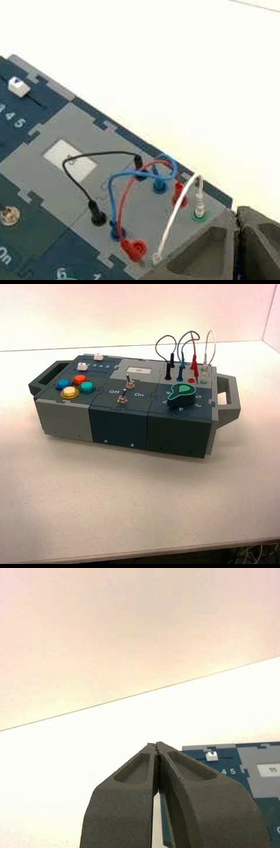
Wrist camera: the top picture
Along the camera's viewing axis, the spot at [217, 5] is 64.7 centimetres out.
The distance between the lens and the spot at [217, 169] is 49.1 centimetres.
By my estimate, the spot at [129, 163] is 41.1 centimetres from the camera.
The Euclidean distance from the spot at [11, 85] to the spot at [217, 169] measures 23.4 centimetres.
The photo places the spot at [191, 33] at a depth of 61.8 centimetres.
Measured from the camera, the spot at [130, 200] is 39.1 centimetres away.
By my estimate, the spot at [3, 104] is 46.3 centimetres from the camera.
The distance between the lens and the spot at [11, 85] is 46.3 centimetres.
